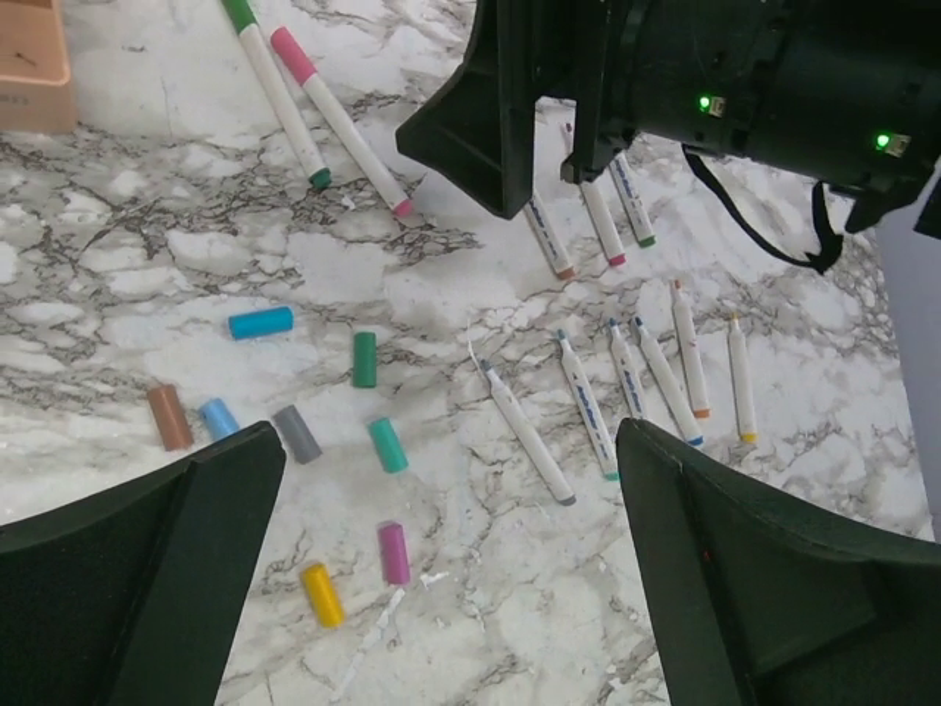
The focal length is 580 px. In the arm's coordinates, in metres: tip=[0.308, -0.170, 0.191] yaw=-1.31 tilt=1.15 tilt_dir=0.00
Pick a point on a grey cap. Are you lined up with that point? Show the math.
Grey cap: at (288, 419)
Spot straight below the gripper: (286, 455)
Offset right in the image ≈ -0.001 m
Offset up in the image ≈ 0.018 m
Image right, in the arm's axes = (cos(yaw), sin(yaw)) = (cos(-1.31), sin(-1.31)) = (0.258, -0.966)
Image up, in the arm's axes = (-sin(yaw), cos(yaw)) = (0.966, 0.258)
Move = offset right * image right + offset up * image up = -0.001 * (0.258, -0.966) + 0.018 * (0.966, 0.258) = (0.017, 0.006) m
Target = tip + move = (0.308, -0.170) + (0.017, 0.006) = (0.325, -0.164) m
Length of the move = sqrt(0.017^2 + 0.006^2) = 0.018 m
Lined up (within 0.02 m)? 0.018 < 0.02, so yes
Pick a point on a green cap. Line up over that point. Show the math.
Green cap: at (390, 452)
Spot straight below the gripper: (286, 455)
Offset right in the image ≈ 0.056 m
Offset up in the image ≈ 0.003 m
Image right, in the arm's axes = (cos(yaw), sin(yaw)) = (cos(-1.31), sin(-1.31)) = (0.258, -0.966)
Image up, in the arm's axes = (-sin(yaw), cos(yaw)) = (0.966, 0.258)
Move = offset right * image right + offset up * image up = 0.056 * (0.258, -0.966) + 0.003 * (0.966, 0.258) = (0.017, -0.053) m
Target = tip + move = (0.308, -0.170) + (0.017, -0.053) = (0.325, -0.223) m
Length of the move = sqrt(0.017^2 + (-0.053)^2) = 0.056 m
Lined up to begin with (within 0.02 m)? 0.056 >= 0.02, so no
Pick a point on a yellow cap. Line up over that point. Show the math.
Yellow cap: at (315, 577)
Spot straight below the gripper: (286, 455)
Offset right in the image ≈ 0.017 m
Offset up in the image ≈ -0.060 m
Image right, in the arm's axes = (cos(yaw), sin(yaw)) = (cos(-1.31), sin(-1.31)) = (0.258, -0.966)
Image up, in the arm's axes = (-sin(yaw), cos(yaw)) = (0.966, 0.258)
Move = offset right * image right + offset up * image up = 0.017 * (0.258, -0.966) + (-0.060) * (0.966, 0.258) = (-0.054, -0.032) m
Target = tip + move = (0.308, -0.170) + (-0.054, -0.032) = (0.254, -0.202) m
Length of the move = sqrt((-0.054)^2 + (-0.032)^2) = 0.063 m
Lined up to begin with (within 0.02 m)? 0.063 >= 0.02, so no
